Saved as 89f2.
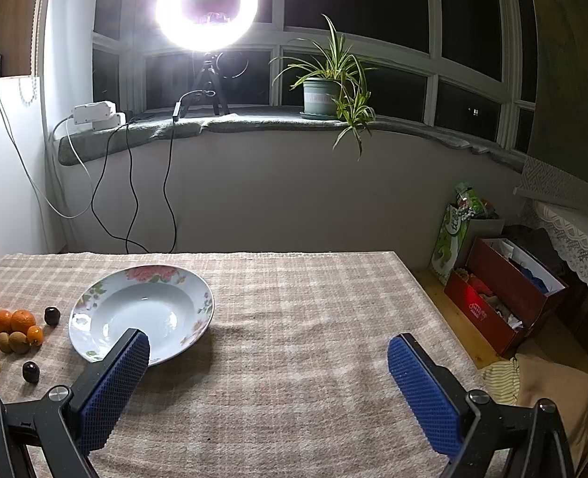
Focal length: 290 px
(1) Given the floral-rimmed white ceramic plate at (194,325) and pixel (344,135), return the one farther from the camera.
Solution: pixel (344,135)
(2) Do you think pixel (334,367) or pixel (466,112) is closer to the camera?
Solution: pixel (334,367)
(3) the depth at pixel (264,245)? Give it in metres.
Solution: roughly 0.793 m
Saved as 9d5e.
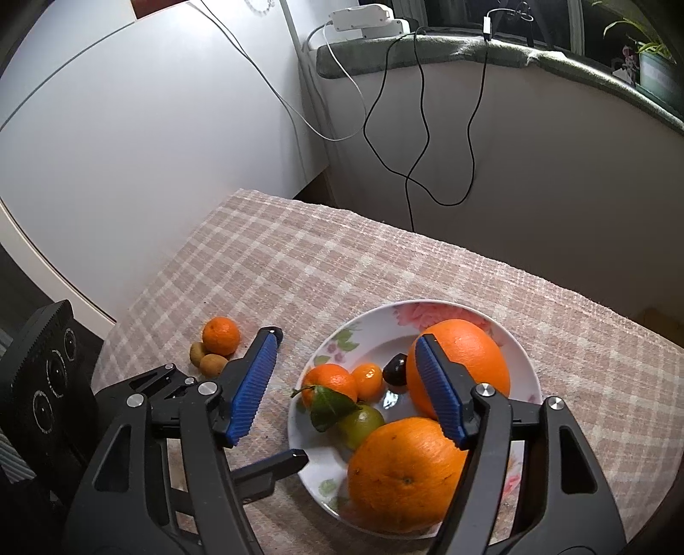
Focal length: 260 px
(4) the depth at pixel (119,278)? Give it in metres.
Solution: roughly 0.321 m
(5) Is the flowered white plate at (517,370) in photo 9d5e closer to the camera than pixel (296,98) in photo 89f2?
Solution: yes
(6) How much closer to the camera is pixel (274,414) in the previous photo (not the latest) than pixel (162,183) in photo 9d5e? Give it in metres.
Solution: 0.118 m
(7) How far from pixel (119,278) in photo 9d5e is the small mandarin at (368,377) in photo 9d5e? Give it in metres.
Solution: roughly 0.422 m
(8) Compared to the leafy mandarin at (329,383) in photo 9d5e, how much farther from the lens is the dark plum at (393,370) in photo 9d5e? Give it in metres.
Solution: roughly 0.027 m
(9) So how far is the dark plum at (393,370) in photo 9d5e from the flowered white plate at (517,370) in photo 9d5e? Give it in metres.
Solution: roughly 0.092 m
